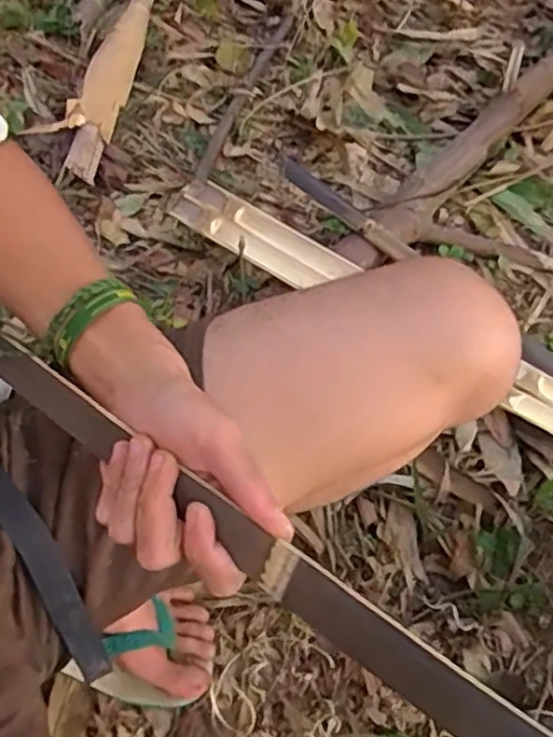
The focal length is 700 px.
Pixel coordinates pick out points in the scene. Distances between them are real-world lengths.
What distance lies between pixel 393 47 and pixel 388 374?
1.082 metres

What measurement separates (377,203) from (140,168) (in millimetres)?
360

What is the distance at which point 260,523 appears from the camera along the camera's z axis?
33.4 centimetres

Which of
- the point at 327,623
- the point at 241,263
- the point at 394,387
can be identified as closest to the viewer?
the point at 327,623

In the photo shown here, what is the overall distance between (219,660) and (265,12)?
1.137 metres

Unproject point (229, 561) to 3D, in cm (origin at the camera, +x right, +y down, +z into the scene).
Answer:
(-2.3, 9.5, 34.3)

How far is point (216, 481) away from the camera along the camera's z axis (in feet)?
1.167

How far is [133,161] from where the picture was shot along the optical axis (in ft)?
3.525

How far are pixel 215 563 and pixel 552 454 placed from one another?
61.1 centimetres

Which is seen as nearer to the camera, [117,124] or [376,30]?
[117,124]

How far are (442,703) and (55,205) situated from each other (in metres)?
0.353

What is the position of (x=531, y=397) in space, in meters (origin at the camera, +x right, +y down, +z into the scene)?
(0.305, 0.036, 0.845)

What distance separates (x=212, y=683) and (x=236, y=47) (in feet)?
3.375

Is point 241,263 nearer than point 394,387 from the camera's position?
No

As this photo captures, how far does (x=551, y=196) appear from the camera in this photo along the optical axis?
1.090m

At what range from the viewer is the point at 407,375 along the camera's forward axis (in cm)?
43.2

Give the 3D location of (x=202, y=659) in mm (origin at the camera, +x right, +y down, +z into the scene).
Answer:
(-71, 282, 677)

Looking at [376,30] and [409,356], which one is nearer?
[409,356]

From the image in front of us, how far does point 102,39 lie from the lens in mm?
1223

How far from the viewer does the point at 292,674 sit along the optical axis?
69.5cm

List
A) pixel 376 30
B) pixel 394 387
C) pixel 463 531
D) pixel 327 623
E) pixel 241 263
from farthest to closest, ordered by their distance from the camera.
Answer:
pixel 376 30 → pixel 241 263 → pixel 463 531 → pixel 394 387 → pixel 327 623

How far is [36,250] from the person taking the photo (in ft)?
1.401

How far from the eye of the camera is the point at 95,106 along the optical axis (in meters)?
1.097
